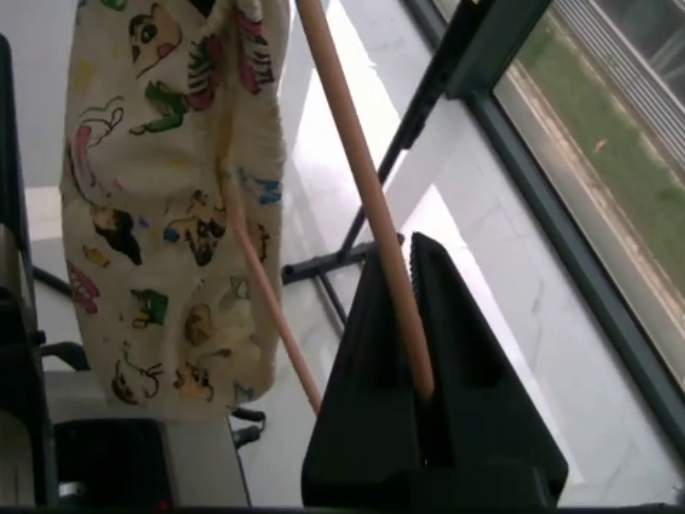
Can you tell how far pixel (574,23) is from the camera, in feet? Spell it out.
four feet
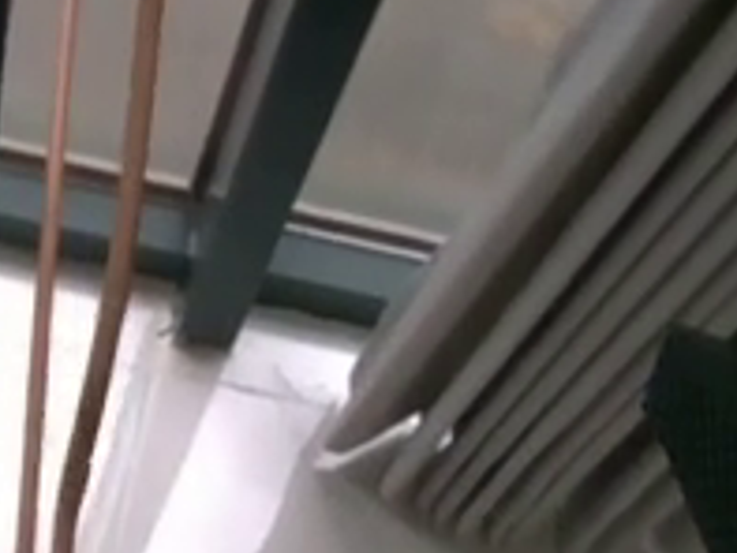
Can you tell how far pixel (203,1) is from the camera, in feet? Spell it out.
four feet
